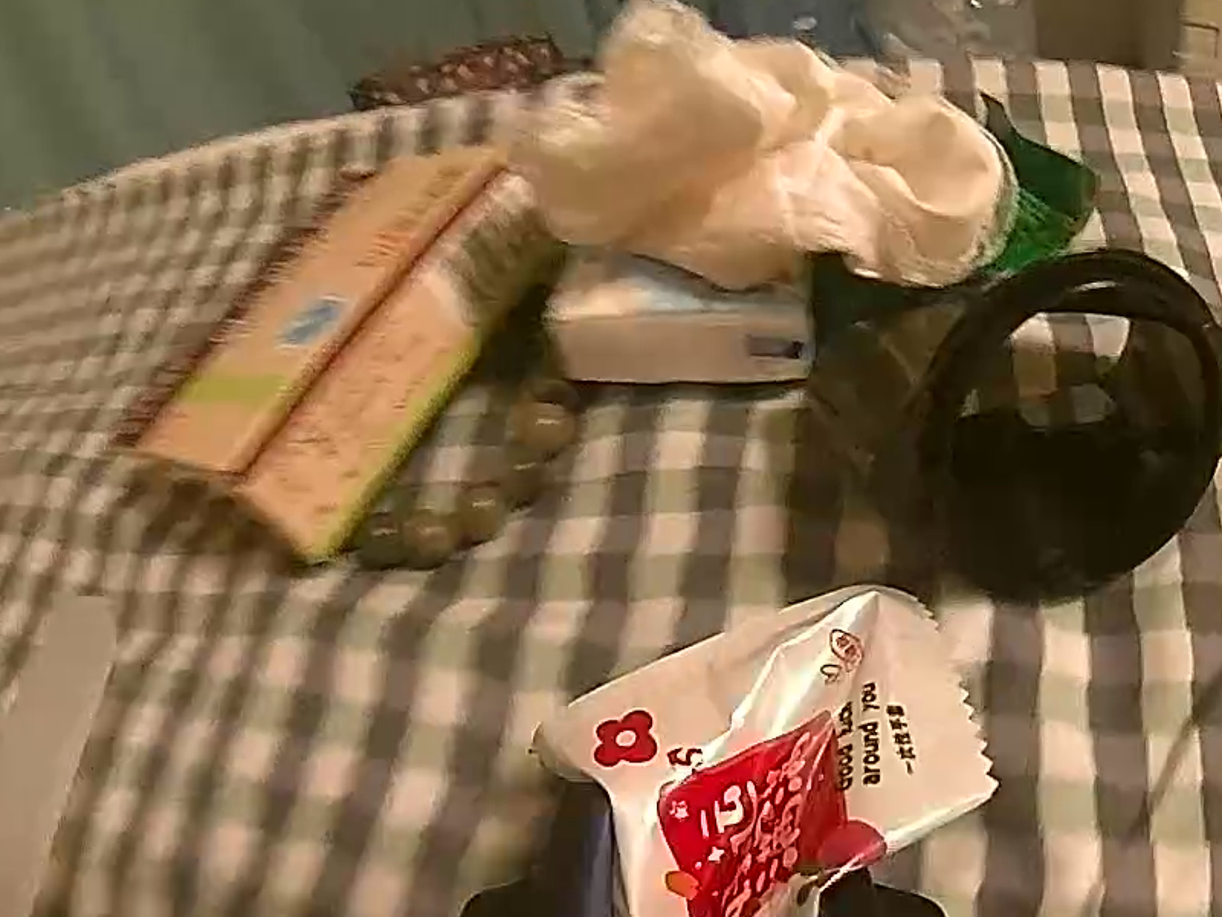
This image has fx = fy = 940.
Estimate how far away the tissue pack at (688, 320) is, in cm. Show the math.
Actual size ≈ 5.2 cm
Opposite edges: (547, 320), (810, 320)
Size in the image = 810 - 547 = 263 px
Depth = focal length × actual size / size in the image = 940 × 5.2 / 263 = 18.6 cm
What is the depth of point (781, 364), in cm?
18.3
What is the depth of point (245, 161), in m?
0.294
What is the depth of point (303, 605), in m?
0.179
